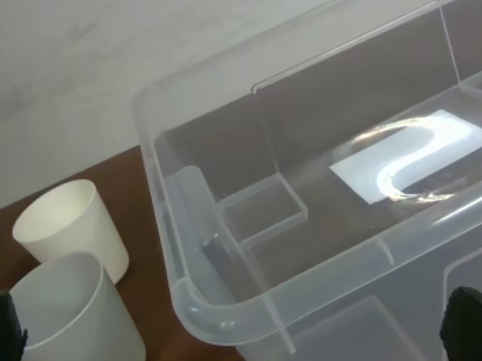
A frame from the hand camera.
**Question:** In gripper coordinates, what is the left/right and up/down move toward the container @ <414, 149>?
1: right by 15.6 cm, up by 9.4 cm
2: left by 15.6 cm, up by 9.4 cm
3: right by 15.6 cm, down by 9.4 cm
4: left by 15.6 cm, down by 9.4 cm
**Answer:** 3

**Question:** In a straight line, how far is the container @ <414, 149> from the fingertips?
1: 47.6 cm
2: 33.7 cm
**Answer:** 2

